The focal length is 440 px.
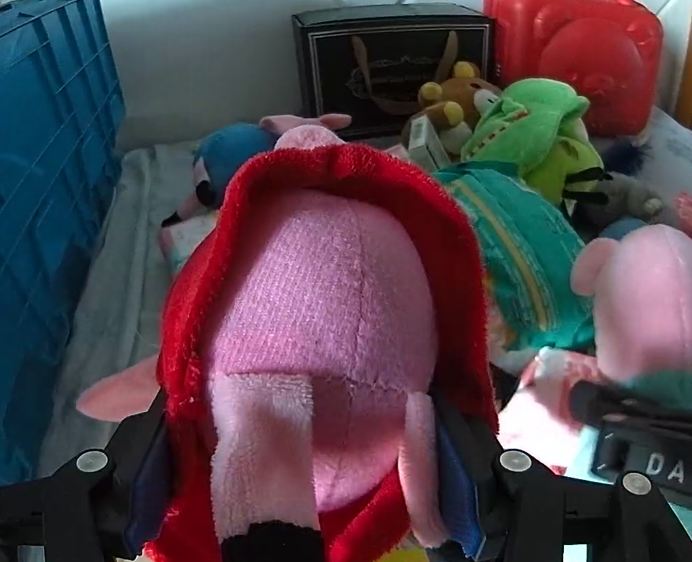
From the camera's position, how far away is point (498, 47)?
543mm

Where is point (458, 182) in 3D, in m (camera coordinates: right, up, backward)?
(0.074, 0.063, -0.272)

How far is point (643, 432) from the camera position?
0.106 meters

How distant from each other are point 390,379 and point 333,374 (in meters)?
0.013

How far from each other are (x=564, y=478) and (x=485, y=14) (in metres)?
0.658

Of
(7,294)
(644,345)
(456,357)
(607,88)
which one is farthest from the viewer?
(607,88)

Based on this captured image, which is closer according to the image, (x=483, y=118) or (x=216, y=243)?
(x=216, y=243)

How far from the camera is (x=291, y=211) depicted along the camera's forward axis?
9.5 centimetres

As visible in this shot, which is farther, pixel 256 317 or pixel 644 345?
pixel 644 345

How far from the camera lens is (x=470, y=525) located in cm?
6.9

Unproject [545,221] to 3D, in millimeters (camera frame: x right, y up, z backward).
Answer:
(121, 34, -244)

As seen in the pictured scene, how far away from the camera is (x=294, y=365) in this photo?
3.30 inches

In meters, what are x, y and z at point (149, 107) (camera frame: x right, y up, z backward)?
(-0.324, 0.288, -0.633)

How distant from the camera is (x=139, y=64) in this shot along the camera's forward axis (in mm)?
578

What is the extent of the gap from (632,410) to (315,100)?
55.4 cm

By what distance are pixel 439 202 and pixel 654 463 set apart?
10.8cm

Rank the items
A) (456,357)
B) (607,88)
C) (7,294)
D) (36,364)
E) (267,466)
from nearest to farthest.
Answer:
1. (267,466)
2. (456,357)
3. (7,294)
4. (36,364)
5. (607,88)

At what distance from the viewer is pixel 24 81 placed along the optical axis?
0.765 ft

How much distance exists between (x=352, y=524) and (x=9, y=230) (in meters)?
0.262

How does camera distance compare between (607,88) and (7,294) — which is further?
(607,88)

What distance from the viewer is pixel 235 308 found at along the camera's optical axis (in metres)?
0.087

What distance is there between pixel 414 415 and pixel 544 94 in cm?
40.5

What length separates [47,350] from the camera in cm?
24.8
